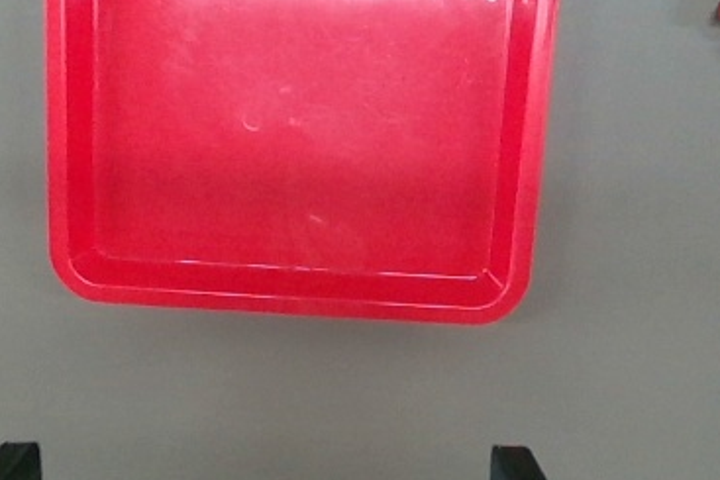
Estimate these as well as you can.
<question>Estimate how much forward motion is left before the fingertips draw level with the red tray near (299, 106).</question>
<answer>~15.0 in.</answer>
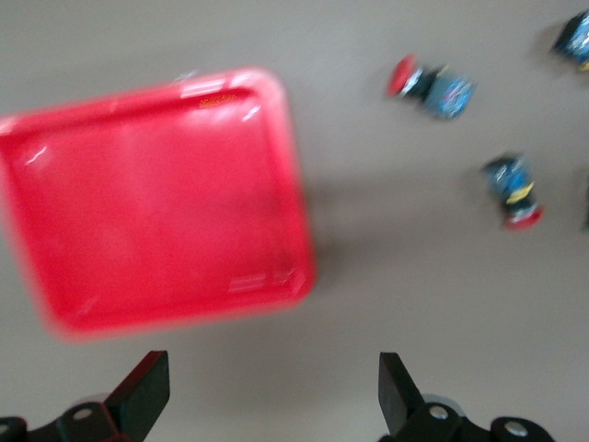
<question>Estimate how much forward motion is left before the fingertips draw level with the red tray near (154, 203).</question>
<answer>~10.7 in.</answer>
